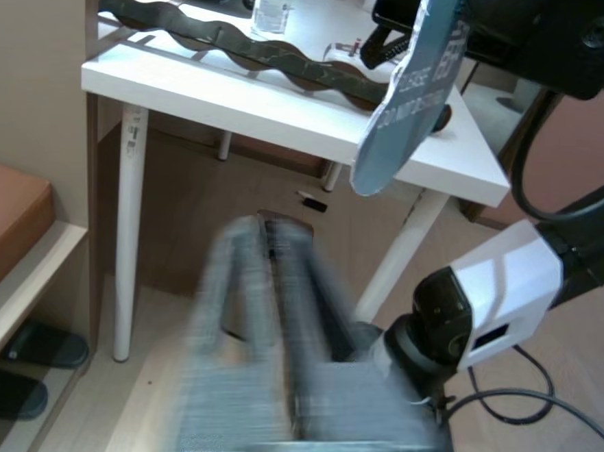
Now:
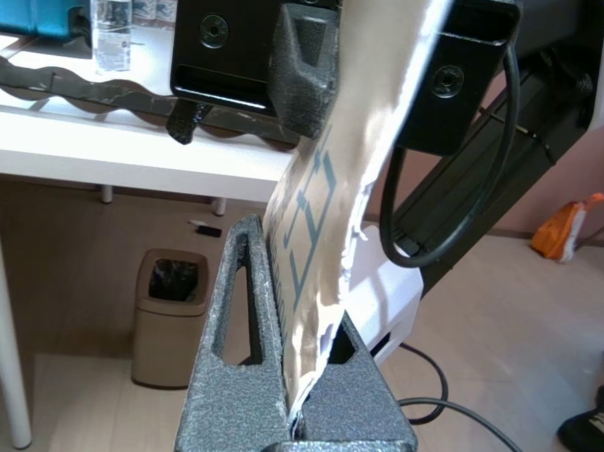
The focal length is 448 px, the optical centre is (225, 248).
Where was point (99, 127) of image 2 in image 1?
[249, 83]
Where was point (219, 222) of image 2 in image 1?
[325, 198]
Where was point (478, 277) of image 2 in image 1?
[601, 308]
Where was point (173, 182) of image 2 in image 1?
[313, 144]
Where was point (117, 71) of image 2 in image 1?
[272, 33]
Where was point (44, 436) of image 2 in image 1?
[139, 356]
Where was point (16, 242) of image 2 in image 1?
hidden
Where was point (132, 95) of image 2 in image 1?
[288, 57]
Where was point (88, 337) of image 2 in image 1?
[187, 280]
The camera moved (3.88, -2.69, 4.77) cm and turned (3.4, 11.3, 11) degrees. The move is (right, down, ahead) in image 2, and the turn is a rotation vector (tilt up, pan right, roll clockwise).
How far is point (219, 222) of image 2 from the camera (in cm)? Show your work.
In image 1: (325, 198)
Lens distortion: small
Without the rotation = (325, 198) rotated by (-3.4, -11.3, -11) degrees = (227, 216)
Shift in x = 227 - 219 = 8 px, too small to triangulate
Estimated depth: about 179.1 cm
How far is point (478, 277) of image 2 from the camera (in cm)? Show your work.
In image 1: (601, 308)
Lens distortion: small
Without the rotation = (601, 308) rotated by (-3.4, -11.3, -11) degrees = (478, 269)
Shift in y = 269 - 277 = -8 px, too small to triangulate
Estimated depth: about 187.4 cm
